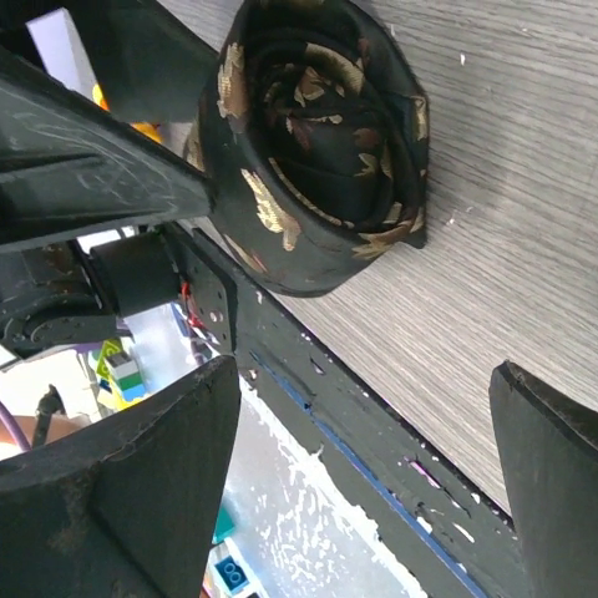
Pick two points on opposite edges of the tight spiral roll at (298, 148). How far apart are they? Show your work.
Physical size ≈ 8.7 cm
Edges: (189, 148), (427, 148)
Size in pixels = 427 − 189 = 238 px
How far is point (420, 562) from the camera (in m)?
0.309
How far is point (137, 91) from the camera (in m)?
0.243
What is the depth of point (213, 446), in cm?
12.5
